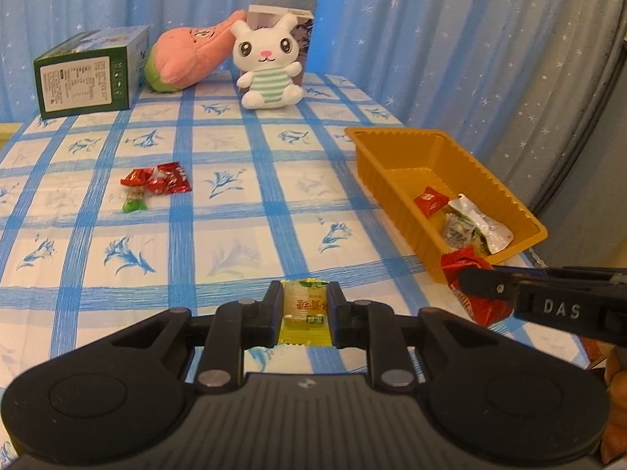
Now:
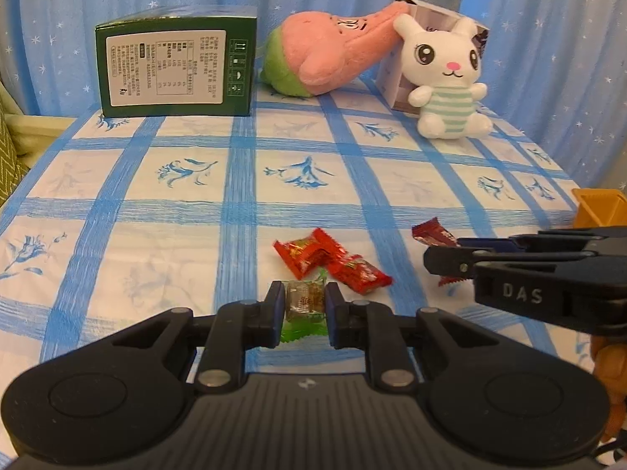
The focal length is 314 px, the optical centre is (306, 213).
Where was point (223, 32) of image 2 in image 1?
[108, 57]
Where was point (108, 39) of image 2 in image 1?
[41, 68]
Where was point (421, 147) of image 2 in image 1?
[243, 116]
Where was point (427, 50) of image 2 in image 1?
[246, 45]
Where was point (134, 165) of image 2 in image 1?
[56, 145]
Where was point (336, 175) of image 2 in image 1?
[166, 138]
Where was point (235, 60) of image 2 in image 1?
[116, 74]
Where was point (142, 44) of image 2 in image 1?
[61, 70]
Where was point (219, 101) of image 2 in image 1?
[109, 102]
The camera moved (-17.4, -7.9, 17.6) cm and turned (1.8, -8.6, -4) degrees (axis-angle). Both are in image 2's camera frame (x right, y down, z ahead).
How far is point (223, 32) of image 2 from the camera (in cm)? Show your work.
Match in image 1: (108, 57)
Lens distortion: too large to triangulate
Depth by eye ≈ 31.1 cm
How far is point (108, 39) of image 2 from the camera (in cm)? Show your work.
Match in image 1: (41, 68)
Lens distortion: too large to triangulate
Depth by eye ≈ 28.2 cm
